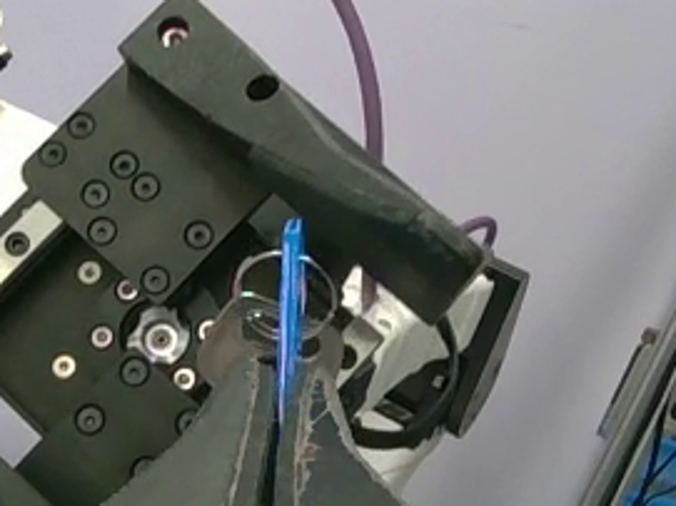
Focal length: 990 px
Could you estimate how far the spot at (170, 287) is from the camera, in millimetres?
~232 millimetres.
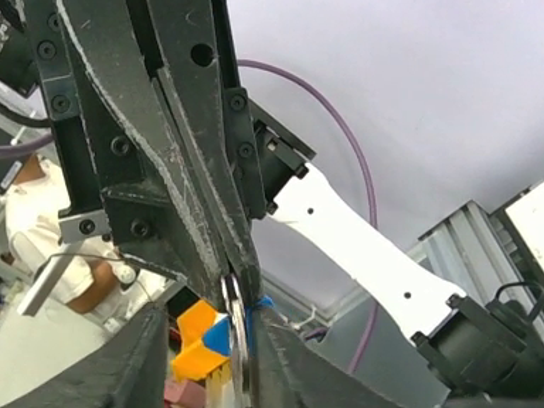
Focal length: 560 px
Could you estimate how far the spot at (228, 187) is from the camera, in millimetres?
~150 millimetres.
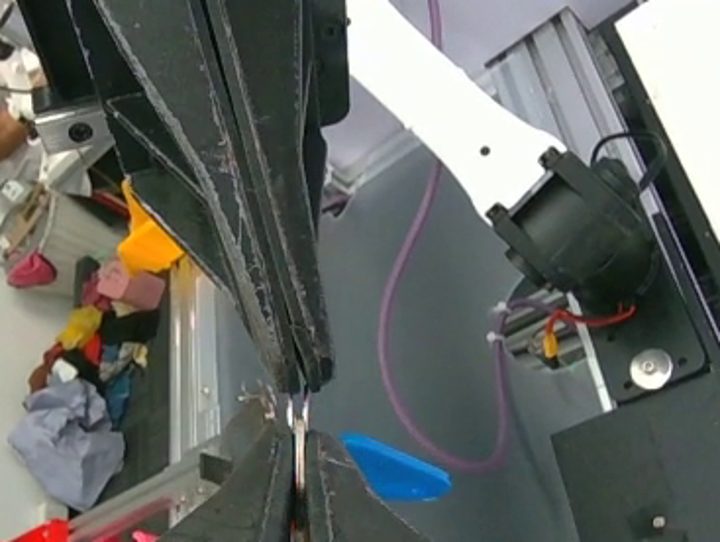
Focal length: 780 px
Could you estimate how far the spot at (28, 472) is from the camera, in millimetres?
~2314 millimetres.
